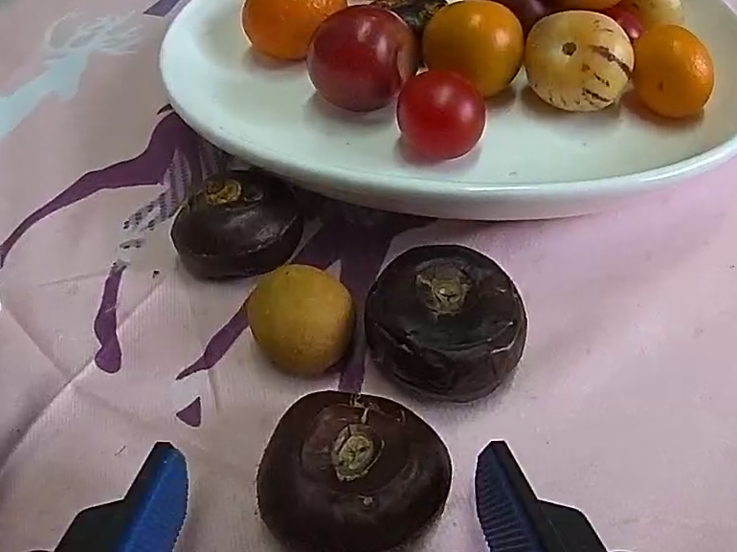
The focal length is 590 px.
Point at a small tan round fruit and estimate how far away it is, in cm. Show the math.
Pixel: (301, 314)
Edges: (271, 272), (335, 363)
Size in pixels = √((335 − 271)² + (363 − 272)²) = 111 px
Actual size ≈ 2.9 cm
Depth = focal length × actual size / size in pixels = 590 × 2.9 / 111 = 15.4 cm
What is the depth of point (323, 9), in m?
0.223
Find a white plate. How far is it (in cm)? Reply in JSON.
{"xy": [540, 163], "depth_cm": 18.7}
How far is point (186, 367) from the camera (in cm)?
16.6
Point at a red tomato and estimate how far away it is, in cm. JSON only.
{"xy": [438, 111], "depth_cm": 17.7}
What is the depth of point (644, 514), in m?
0.119
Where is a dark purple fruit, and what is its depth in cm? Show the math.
Pixel: (444, 314)
Edges: (368, 295), (523, 346)
Size in pixels = √((523 − 368)² + (346 − 295)²) = 163 px
Actual size ≈ 4.0 cm
Depth = focal length × actual size / size in pixels = 590 × 4.0 / 163 = 14.5 cm
